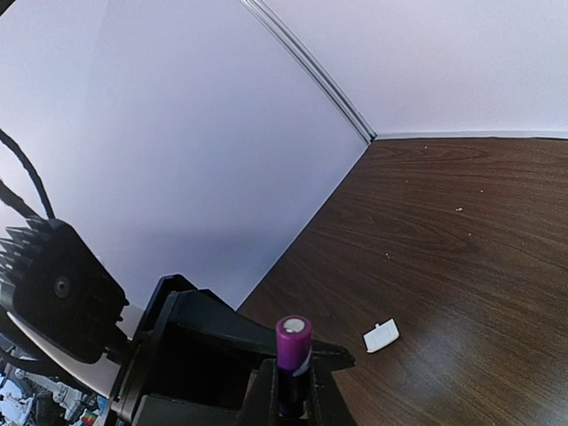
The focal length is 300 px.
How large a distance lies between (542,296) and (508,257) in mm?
75

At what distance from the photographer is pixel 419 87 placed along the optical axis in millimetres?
550

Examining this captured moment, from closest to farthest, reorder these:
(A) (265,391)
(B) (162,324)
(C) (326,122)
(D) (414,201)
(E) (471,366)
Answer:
(A) (265,391), (B) (162,324), (E) (471,366), (D) (414,201), (C) (326,122)

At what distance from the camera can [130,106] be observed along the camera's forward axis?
571 millimetres

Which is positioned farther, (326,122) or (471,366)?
(326,122)

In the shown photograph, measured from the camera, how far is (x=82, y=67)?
0.509 m

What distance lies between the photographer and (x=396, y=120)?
700mm

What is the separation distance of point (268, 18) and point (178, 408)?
80.3cm

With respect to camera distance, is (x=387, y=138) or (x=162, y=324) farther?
(x=387, y=138)

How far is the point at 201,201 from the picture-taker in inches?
26.41

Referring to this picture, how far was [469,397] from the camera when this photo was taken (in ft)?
0.785

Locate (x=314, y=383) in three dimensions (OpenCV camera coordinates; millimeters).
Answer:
(7, 48, 74)

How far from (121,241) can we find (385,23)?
2.342 ft

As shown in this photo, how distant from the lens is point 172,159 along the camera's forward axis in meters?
0.630

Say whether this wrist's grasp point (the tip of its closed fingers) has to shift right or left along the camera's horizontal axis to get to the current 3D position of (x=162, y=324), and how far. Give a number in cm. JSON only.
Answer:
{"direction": "left", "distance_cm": 5.9}

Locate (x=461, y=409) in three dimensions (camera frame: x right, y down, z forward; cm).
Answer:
(18.4, 21.1, 23.5)

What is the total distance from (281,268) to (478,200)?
1.421ft

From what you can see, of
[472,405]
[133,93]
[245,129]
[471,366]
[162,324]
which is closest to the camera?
[162,324]

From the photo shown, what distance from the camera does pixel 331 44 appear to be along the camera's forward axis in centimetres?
63.5

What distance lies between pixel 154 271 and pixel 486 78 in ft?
2.577

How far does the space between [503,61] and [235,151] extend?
58.3 cm

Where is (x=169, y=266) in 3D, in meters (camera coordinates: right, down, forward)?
(-0.278, 0.130, 0.659)

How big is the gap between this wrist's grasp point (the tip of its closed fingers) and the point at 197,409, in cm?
3.9

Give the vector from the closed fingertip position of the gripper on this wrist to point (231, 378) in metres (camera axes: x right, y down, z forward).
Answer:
(-0.033, 0.037, 0.054)

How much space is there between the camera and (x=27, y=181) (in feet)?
1.604

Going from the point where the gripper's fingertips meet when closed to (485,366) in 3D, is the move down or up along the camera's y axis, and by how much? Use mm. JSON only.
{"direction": "down", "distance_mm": 114}
